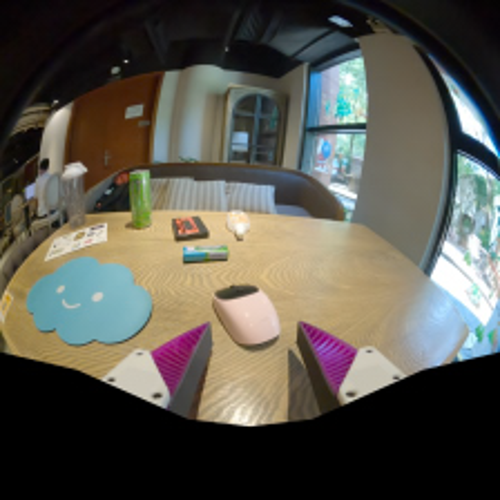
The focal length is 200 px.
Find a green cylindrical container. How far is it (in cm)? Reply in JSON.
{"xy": [139, 179], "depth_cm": 40.5}
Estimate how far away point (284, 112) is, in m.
2.18
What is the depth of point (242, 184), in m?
1.39
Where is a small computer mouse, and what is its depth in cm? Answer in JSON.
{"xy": [246, 311], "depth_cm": 22.5}
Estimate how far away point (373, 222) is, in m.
1.06
